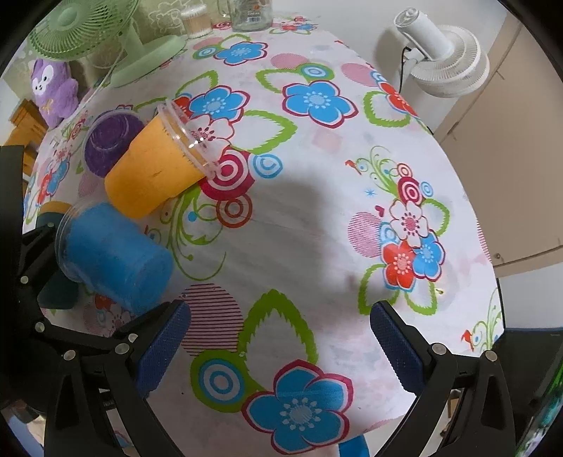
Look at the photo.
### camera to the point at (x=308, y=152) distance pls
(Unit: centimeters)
18.1 centimeters

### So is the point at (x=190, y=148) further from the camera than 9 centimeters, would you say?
yes

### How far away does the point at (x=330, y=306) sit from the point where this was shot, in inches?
5.9 inches

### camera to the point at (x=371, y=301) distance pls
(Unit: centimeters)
14.9 centimeters

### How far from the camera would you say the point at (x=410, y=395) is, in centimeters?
12.6 centimeters

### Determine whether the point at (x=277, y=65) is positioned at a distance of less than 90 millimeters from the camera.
no

